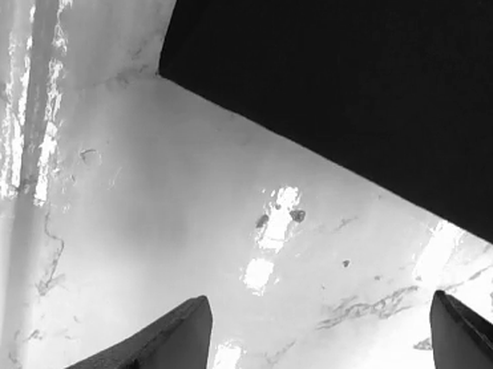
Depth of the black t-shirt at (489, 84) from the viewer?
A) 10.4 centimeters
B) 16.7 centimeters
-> B
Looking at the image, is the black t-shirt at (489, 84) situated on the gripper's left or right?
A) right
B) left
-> A
